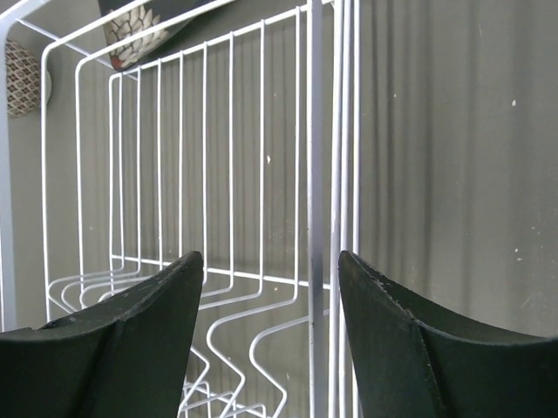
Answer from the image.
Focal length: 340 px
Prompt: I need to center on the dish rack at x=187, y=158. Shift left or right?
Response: Left, as far as I can tell.

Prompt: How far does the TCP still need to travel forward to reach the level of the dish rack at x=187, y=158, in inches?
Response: About 6.8in along the axis.

